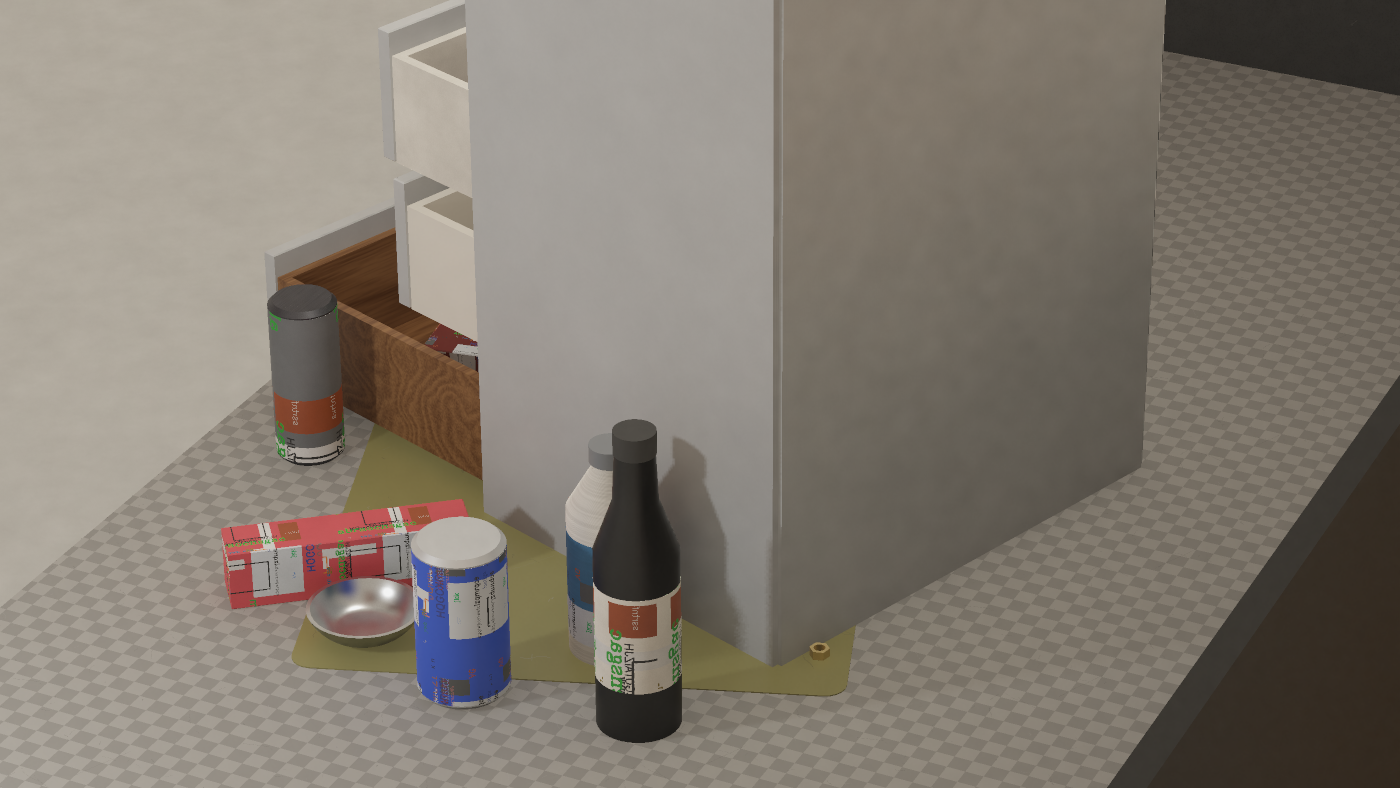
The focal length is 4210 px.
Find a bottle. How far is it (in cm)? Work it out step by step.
Location: (637, 598)
Opposite edges: (593, 581), (680, 580)
Size in the image = sqrt((680 - 593)^2 + (581 - 580)^2) = 87 px
Actual size ≈ 5.9 cm
Depth = focal length * actual size / size in the image = 4210 * 5.9 / 87 = 285.5 cm
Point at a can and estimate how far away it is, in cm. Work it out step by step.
Location: (306, 374)
Opposite edges: (301, 284), (311, 465)
Size in the image = sqrt((311 - 301)^2 + (465 - 284)^2) = 181 px
Actual size ≈ 14.1 cm
Depth = focal length * actual size / size in the image = 4210 * 14.1 / 181 = 328.0 cm
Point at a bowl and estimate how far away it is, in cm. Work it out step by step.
Location: (362, 611)
Opposite edges: (306, 612), (413, 612)
Size in the image = 413 - 306 = 107 px
Actual size ≈ 7.7 cm
Depth = focal length * actual size / size in the image = 4210 * 7.7 / 107 = 303.0 cm
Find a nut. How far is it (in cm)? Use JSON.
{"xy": [819, 651], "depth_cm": 298.3}
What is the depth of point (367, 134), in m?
5.21
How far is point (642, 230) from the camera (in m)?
2.91
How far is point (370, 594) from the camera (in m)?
3.04
